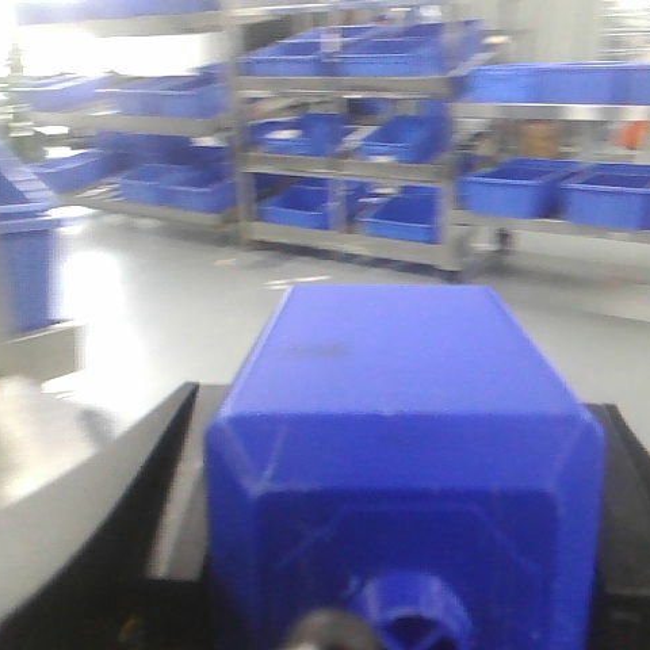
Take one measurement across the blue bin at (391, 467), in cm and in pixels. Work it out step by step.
Physical span ~ 4.7 cm
Edges: (206, 467), (601, 467)
Apparent span = 601 - 206 = 395 px
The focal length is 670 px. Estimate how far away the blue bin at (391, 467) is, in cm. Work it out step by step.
Depth = focal length * physical span / apparent span = 670 * 4.7 / 395 = 8.0 cm
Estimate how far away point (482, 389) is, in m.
0.086
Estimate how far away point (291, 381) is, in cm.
8.8
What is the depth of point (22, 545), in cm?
7.1
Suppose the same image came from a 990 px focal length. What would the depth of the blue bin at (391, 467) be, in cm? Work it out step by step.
Depth = focal length * physical span / apparent span = 990 * 4.7 / 395 = 11.8 cm
